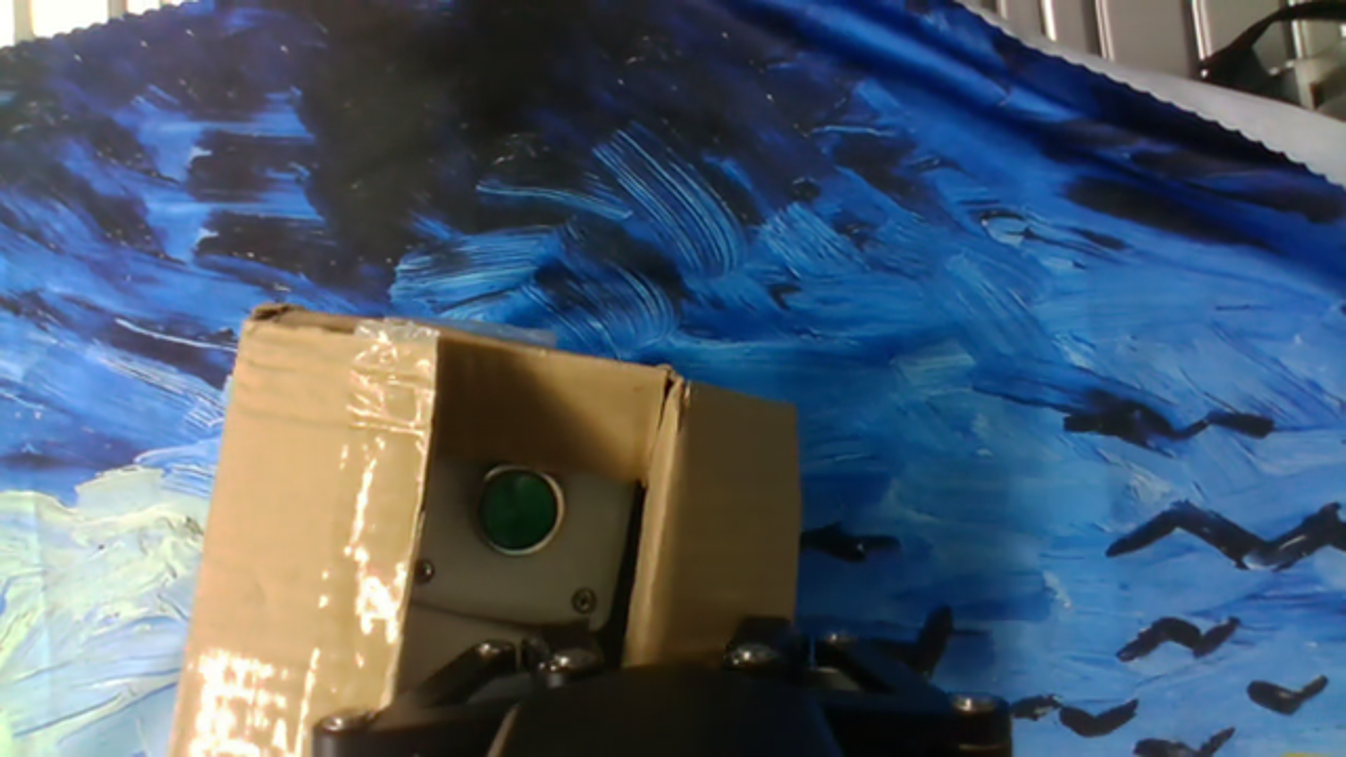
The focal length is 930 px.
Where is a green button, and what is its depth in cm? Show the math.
Location: (520, 495)
Opposite edges: (514, 554), (525, 470)
Apparent size = sqrt((525 - 514)^2 + (554 - 470)^2) = 85 px
Actual size ≈ 2.7 cm
Depth = focal length * actual size / apparent size = 930 * 2.7 / 85 = 29.5 cm
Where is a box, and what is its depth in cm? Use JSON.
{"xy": [371, 398], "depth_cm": 23.2}
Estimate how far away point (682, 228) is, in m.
0.383
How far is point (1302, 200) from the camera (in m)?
0.355
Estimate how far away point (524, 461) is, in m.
0.287
